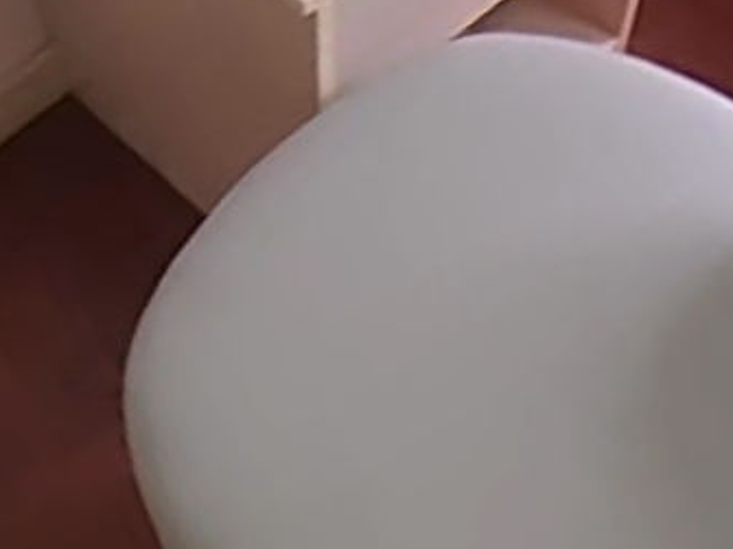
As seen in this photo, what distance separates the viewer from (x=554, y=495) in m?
1.028

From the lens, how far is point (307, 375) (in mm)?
1056

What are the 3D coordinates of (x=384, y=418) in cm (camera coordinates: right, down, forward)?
(1.3, 10.6, 104.7)

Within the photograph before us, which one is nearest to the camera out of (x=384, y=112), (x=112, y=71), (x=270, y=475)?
(x=270, y=475)

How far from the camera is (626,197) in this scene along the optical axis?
3.645 feet

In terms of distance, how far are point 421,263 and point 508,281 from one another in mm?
69

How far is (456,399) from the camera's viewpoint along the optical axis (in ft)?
3.452

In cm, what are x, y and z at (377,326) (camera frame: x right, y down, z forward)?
(0.9, 4.0, 107.4)

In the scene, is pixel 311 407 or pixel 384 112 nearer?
pixel 311 407

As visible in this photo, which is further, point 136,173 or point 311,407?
point 136,173

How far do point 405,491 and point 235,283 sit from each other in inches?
8.15

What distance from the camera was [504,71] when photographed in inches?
46.45

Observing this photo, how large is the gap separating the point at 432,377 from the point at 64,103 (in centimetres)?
76.4

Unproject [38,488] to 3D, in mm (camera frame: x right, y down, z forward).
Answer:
(-354, 230, 1575)

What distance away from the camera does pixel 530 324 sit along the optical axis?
1.071 m

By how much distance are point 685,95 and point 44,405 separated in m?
0.800

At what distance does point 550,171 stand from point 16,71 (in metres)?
0.705

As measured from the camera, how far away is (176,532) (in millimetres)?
1040

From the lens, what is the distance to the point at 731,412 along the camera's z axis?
104.5 centimetres

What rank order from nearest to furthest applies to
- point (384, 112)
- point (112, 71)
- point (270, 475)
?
point (270, 475) < point (384, 112) < point (112, 71)

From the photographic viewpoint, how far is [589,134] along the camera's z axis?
1.140 meters

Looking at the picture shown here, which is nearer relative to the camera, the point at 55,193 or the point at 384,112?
the point at 384,112

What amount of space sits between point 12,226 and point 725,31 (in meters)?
0.948
